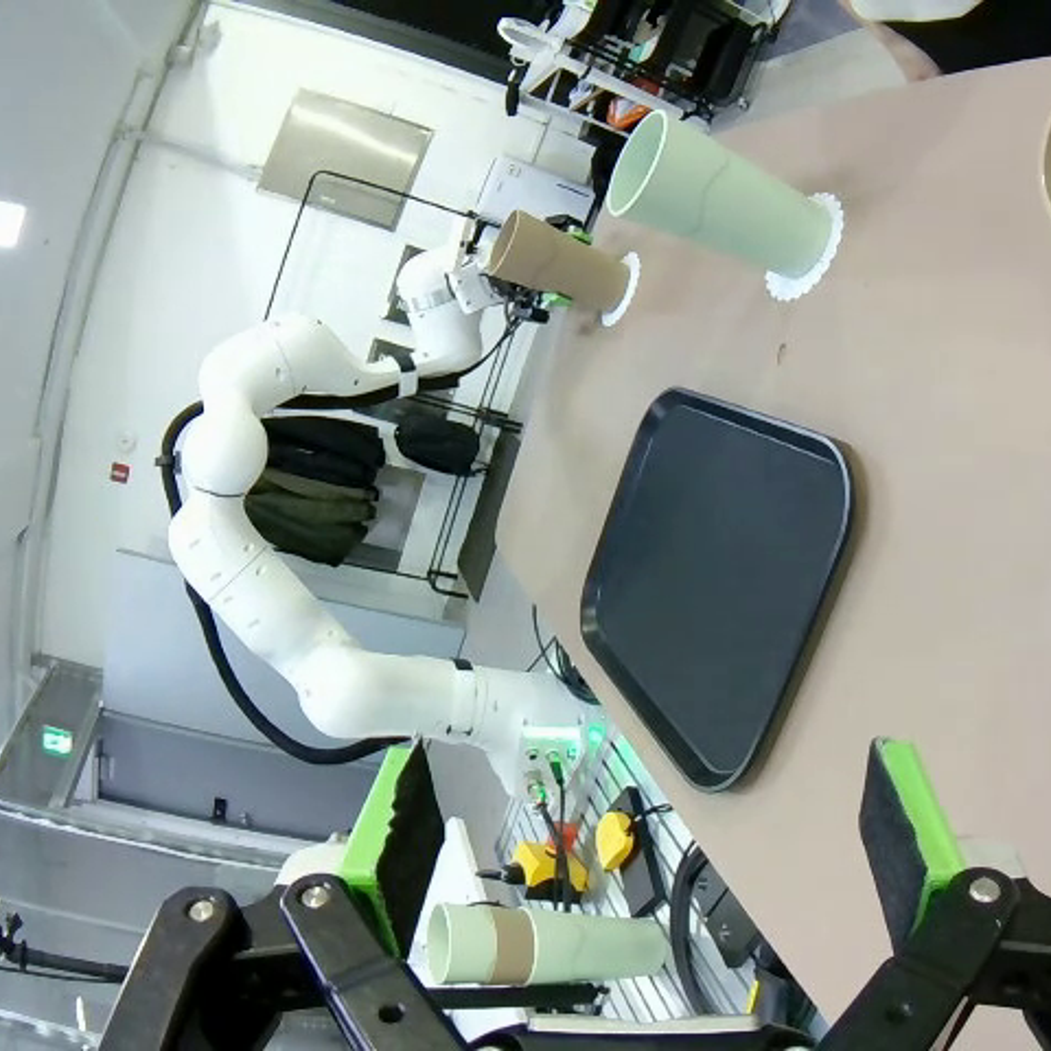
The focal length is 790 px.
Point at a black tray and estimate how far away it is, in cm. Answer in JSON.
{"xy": [719, 552], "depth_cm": 61.6}
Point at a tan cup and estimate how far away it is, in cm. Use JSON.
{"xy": [539, 257], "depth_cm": 88.0}
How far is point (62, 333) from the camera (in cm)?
323.6
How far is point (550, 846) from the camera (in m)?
1.00
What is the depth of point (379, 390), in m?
1.10
